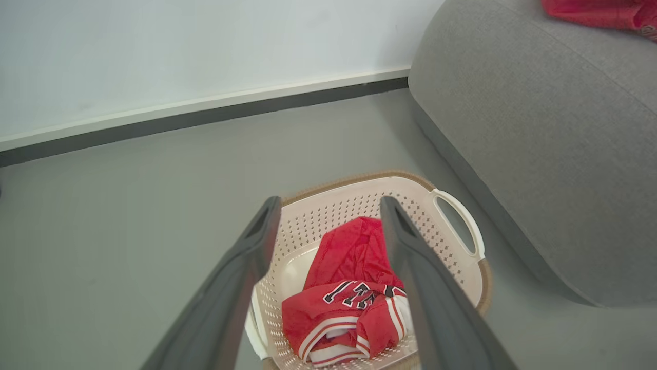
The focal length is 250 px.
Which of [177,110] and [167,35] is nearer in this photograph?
[167,35]

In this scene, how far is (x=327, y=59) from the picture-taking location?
0.572 metres

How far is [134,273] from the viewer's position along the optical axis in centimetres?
40.3

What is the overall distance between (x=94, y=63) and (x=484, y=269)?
0.706 meters

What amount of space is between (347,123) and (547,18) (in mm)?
411

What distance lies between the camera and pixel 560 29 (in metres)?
0.309

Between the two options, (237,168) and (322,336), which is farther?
(237,168)

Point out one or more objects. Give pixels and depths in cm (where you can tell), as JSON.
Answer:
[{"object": "basket", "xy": [462, 216]}, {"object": "jersey", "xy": [349, 288], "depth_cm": 34.5}]

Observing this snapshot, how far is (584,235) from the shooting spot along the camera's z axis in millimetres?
310

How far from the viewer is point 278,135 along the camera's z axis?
593 millimetres

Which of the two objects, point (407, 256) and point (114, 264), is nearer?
point (407, 256)

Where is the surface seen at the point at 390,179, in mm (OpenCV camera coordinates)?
(95, -26, 394)

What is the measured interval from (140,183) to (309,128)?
0.386 m

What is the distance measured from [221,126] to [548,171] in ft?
2.082

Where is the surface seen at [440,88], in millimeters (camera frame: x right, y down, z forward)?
(211, -206, 472)

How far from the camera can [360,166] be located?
0.568 metres

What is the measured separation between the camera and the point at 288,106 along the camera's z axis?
632 millimetres

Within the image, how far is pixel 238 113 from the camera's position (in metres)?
0.599
